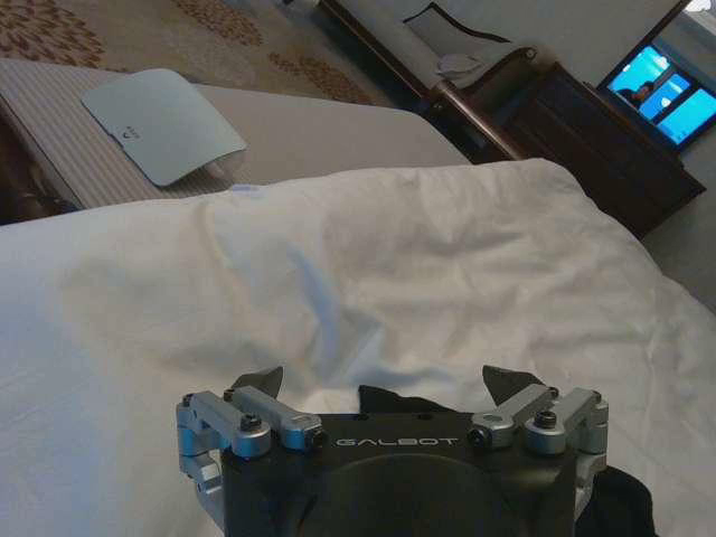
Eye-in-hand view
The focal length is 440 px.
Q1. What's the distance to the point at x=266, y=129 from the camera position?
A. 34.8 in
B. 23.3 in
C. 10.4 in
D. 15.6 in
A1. A

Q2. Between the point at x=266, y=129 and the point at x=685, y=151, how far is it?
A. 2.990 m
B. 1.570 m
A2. A

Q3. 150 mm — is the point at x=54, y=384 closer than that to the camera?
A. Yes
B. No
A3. B

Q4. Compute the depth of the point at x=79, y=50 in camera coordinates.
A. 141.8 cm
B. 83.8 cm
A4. A

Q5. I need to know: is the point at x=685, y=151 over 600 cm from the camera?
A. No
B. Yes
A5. A

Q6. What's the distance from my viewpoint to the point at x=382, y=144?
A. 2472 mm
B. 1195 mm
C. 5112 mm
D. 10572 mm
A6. B

